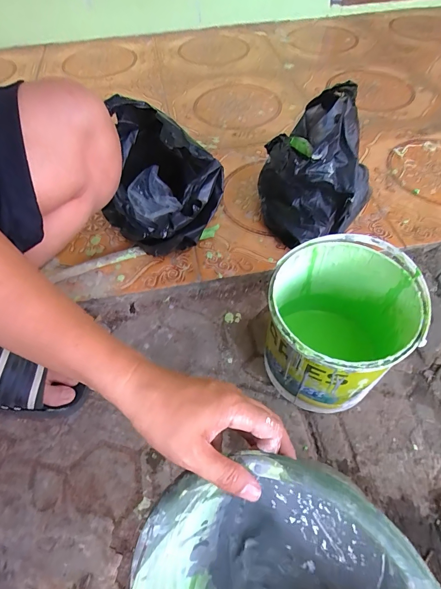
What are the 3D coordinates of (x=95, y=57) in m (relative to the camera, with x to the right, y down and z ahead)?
(-0.438, -0.832, 1.186)

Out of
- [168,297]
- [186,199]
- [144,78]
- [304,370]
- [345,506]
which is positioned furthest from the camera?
[144,78]

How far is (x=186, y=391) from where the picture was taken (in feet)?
0.856

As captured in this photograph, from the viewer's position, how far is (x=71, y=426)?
1.669ft

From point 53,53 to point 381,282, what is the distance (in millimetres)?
1415

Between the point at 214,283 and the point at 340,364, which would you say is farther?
the point at 214,283

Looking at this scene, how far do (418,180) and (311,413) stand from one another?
1.902 ft

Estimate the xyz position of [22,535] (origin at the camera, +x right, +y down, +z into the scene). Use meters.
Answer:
(-0.253, 0.309, 0.433)

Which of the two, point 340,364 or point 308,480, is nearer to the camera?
point 308,480

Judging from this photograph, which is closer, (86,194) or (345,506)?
(345,506)

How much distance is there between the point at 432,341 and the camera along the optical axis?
0.562 m

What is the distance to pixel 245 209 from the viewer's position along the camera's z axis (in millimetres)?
709

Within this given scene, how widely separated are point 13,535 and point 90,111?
1.716 ft

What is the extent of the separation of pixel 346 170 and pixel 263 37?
1.004 meters

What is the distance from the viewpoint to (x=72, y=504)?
17.82 inches

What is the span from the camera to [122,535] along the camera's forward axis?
0.431 meters

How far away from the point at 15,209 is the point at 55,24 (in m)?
1.553

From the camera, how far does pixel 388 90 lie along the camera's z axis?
1.012 meters

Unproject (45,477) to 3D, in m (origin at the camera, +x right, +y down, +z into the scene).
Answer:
(-0.242, 0.253, 0.468)

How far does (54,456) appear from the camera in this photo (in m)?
0.487

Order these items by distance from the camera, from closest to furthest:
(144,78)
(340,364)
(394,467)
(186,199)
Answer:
(340,364), (394,467), (186,199), (144,78)

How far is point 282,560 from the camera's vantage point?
38.4 centimetres

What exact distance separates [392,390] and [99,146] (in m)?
0.528
